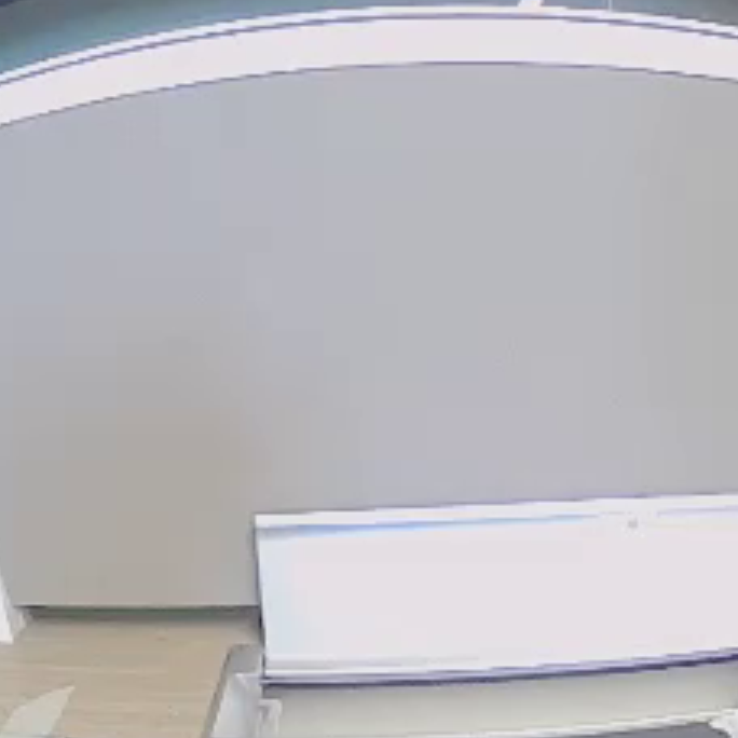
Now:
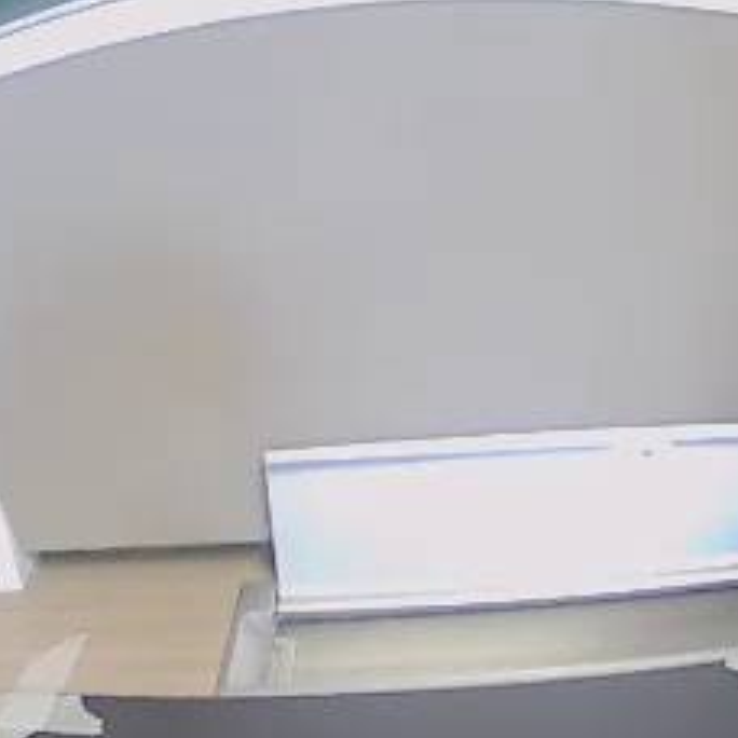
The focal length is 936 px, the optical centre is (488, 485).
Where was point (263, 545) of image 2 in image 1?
[252, 609]
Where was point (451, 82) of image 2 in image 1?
[444, 149]
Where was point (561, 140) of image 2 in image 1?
[550, 209]
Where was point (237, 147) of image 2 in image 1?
[235, 208]
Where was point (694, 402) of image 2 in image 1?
[679, 473]
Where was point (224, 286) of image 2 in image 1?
[219, 347]
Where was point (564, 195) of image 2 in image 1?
[553, 264]
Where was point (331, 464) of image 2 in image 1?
[320, 529]
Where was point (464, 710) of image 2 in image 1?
out of view
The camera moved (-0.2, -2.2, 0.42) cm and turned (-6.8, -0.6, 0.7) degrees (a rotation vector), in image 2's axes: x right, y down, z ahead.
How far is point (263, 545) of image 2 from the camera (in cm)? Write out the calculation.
In image 1: (252, 609)
Lens distortion: too large to triangulate
Depth by eye ≈ 51.6 cm
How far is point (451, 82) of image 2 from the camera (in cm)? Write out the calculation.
In image 1: (444, 149)
Lens distortion: too large to triangulate
Depth by eye ≈ 41.4 cm
